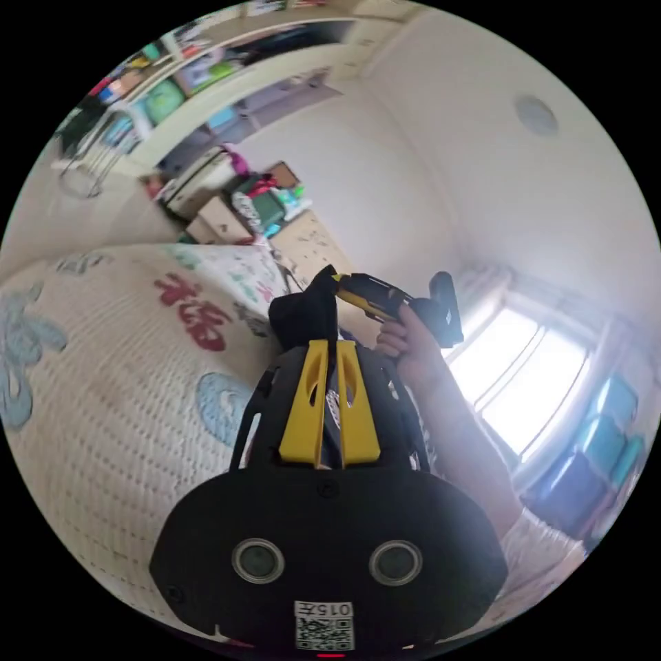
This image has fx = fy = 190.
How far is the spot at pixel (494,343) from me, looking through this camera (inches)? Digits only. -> 88.2
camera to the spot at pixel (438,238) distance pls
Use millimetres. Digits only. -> 2730
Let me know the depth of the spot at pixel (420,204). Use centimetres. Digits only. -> 239.1
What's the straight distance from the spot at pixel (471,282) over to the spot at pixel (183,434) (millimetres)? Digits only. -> 3566
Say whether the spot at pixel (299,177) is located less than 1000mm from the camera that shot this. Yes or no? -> No
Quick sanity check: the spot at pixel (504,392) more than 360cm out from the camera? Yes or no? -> No
